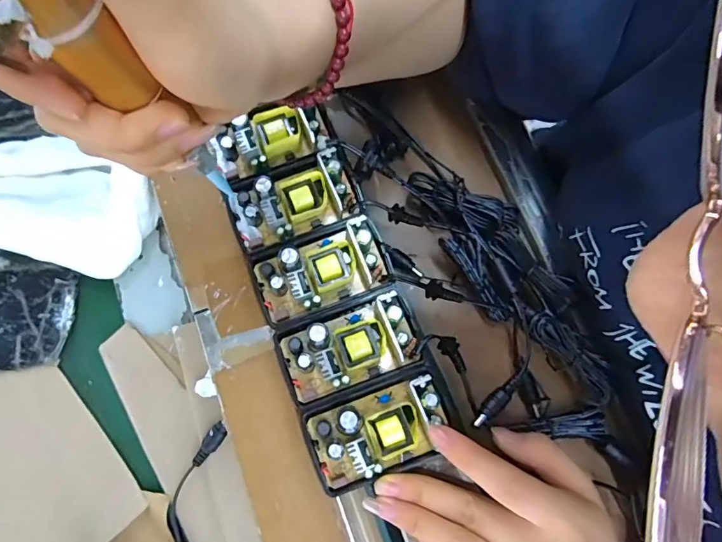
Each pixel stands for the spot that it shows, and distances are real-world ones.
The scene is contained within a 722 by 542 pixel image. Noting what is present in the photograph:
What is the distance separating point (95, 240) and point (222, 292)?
0.120m

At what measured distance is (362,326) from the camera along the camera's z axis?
0.264 m

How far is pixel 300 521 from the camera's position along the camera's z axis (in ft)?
0.841

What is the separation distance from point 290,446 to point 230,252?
0.417 ft

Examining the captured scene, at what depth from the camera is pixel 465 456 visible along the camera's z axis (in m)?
0.232

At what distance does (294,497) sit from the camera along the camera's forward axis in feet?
0.851

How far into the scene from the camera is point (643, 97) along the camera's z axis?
224mm

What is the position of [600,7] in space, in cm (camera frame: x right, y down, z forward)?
(10.7, -11.8, 21.4)

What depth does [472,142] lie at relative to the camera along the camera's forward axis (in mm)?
365

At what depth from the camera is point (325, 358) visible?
249mm

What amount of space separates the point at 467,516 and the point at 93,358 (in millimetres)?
271

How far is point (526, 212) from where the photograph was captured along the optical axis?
13.72 inches

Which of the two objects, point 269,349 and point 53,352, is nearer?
point 269,349

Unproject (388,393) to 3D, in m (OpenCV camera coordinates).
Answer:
(0.015, 0.071, 0.266)

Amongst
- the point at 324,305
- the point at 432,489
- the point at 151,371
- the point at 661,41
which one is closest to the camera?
the point at 661,41

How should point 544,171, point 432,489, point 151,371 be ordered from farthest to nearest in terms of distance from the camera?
1. point 544,171
2. point 151,371
3. point 432,489

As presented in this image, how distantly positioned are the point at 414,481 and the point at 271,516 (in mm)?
83

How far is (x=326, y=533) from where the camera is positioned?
25.9 centimetres

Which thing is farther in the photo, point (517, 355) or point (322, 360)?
point (517, 355)

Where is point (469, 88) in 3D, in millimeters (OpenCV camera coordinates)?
(82, -141, 359)

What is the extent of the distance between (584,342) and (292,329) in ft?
0.643

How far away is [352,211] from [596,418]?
0.208 m

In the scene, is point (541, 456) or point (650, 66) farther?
point (541, 456)
